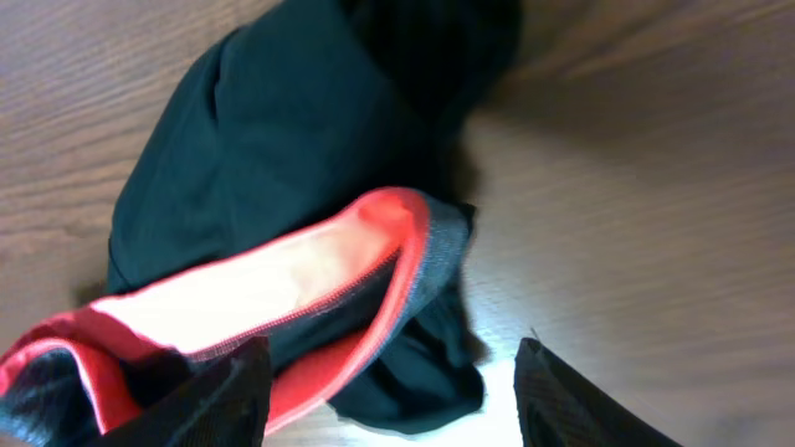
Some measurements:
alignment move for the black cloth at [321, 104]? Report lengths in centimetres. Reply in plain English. I'd say 3.7 cm left and 4.0 cm up.
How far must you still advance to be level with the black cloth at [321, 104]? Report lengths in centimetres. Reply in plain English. 13.6 cm in the pointing direction.
